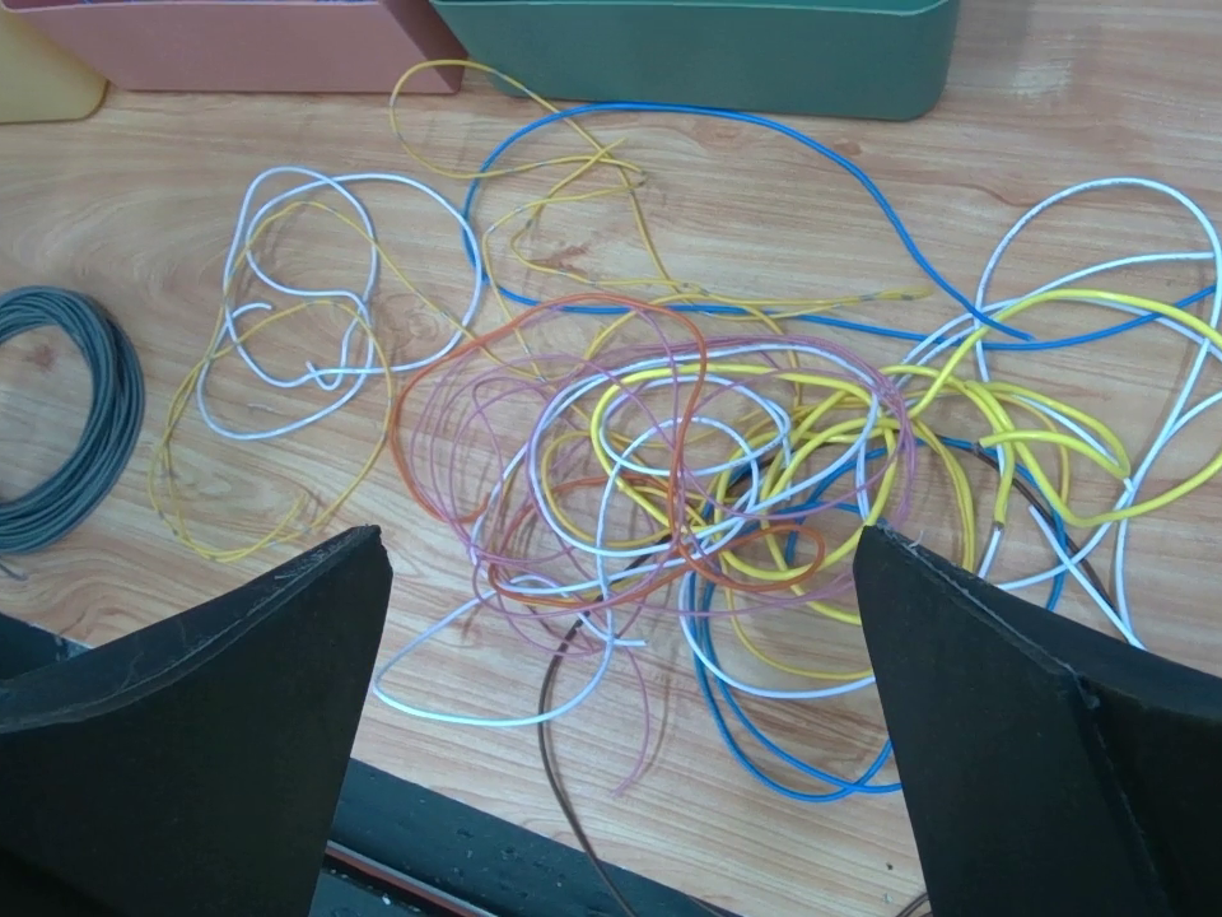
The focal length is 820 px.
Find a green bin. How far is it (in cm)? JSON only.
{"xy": [844, 59], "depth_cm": 26.0}
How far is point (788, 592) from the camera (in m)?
0.272
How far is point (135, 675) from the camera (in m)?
0.081
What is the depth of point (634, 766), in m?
0.275
